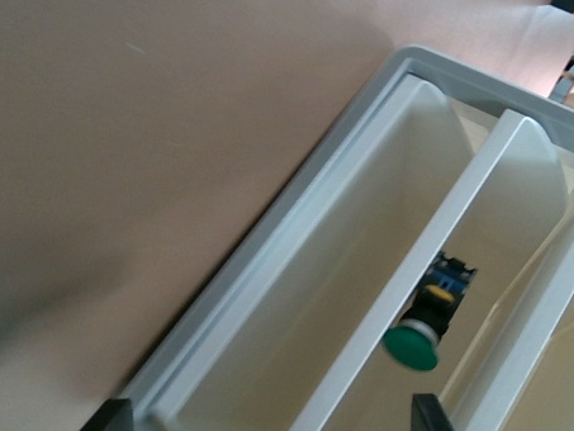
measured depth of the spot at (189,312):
26.0 centimetres
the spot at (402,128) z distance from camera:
29.3 centimetres
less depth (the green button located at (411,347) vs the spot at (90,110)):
The spot at (90,110)
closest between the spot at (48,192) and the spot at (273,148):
The spot at (48,192)
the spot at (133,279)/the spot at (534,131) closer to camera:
The spot at (133,279)
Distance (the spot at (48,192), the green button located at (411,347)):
19.3 centimetres
